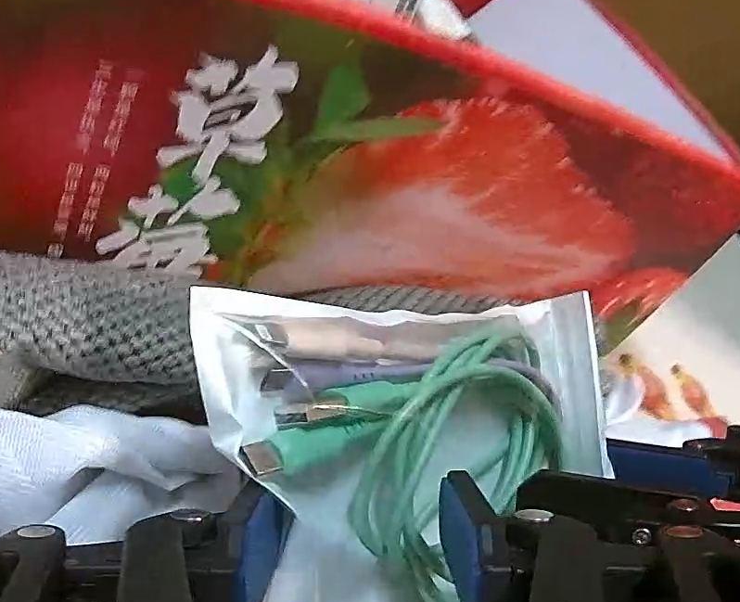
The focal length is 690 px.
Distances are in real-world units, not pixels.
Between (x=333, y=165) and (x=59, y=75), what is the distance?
7.5 centimetres

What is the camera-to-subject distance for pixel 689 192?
0.244 m

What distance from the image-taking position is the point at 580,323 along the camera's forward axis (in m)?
0.204

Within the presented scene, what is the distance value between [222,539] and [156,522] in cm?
1.1

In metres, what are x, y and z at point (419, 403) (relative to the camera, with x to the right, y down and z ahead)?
(0.012, 0.024, 0.161)

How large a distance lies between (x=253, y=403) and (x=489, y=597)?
72mm

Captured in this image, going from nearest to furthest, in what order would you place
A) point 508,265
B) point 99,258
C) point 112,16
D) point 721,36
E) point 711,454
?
point 112,16
point 99,258
point 711,454
point 508,265
point 721,36

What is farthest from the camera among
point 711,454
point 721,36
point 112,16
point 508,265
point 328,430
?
point 721,36

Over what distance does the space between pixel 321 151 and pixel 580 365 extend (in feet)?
0.317

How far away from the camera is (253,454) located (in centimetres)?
14.1

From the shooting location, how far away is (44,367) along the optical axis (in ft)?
0.487

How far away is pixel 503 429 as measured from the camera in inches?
7.36

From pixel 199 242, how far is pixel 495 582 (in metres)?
0.127

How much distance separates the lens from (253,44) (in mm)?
145

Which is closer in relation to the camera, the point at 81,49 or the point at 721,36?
the point at 81,49

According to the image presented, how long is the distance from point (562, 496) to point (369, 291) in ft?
0.305

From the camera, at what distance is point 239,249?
19.5cm

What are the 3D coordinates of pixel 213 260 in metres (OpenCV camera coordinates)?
(-0.045, -0.012, 0.195)

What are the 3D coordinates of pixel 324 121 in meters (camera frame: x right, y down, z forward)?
(-0.011, -0.044, 0.169)

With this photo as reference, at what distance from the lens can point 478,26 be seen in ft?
1.322

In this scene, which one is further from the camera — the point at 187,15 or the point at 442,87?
the point at 442,87

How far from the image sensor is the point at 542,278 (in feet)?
0.843

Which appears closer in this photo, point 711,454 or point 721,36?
point 711,454
